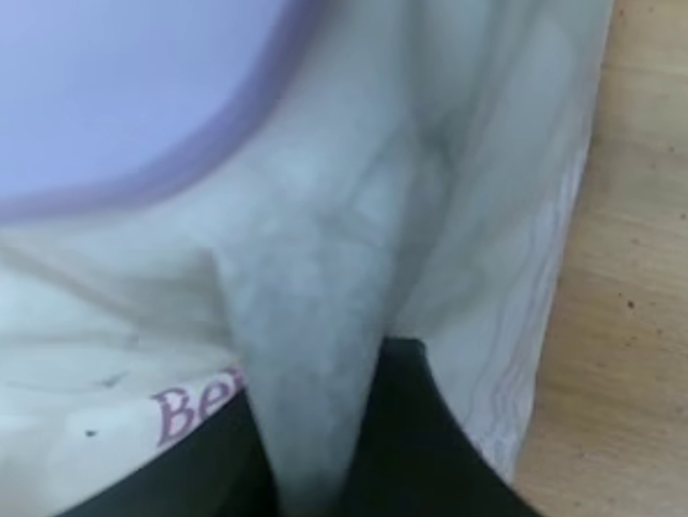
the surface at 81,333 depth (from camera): 113 millimetres
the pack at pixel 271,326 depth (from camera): 97 millimetres
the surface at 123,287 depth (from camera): 104 millimetres
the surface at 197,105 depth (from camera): 91 millimetres
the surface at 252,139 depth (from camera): 96 millimetres
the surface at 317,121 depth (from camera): 100 millimetres
